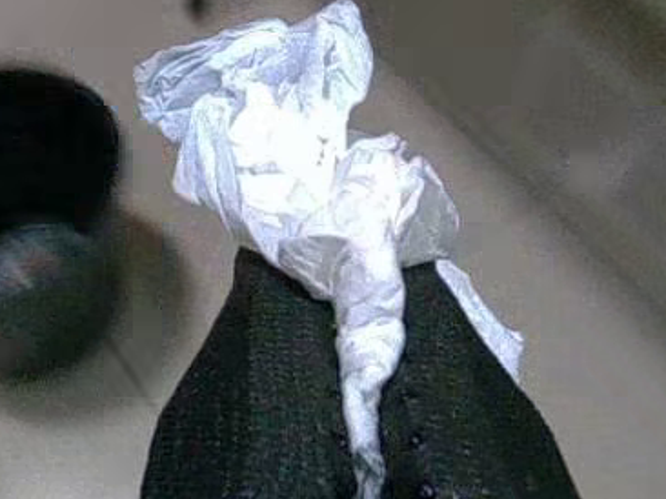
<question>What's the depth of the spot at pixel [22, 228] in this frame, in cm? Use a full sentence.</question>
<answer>The spot at pixel [22, 228] has a depth from the camera of 80.7 cm.</answer>
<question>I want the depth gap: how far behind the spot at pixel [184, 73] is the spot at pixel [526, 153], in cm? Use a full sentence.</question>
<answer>Behind the spot at pixel [184, 73], at a greater camera distance, sits the spot at pixel [526, 153], by 87.1 cm.</answer>
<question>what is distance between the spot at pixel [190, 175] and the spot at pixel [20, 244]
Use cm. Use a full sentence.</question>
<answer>A straight line from the spot at pixel [190, 175] to the spot at pixel [20, 244] would be 78.5 cm long.</answer>
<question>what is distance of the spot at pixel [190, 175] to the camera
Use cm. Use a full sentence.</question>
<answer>The distance from the camera to the spot at pixel [190, 175] is 9.2 cm.</answer>
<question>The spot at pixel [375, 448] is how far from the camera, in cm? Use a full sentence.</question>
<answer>The image puts the spot at pixel [375, 448] at a depth of 6.4 cm.</answer>
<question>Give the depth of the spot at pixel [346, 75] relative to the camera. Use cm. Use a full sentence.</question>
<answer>The camera is separated from the spot at pixel [346, 75] by 10.0 cm.</answer>
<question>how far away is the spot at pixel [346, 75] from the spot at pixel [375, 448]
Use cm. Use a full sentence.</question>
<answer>Going straight from the spot at pixel [375, 448] to the spot at pixel [346, 75] covers 5.4 cm.</answer>
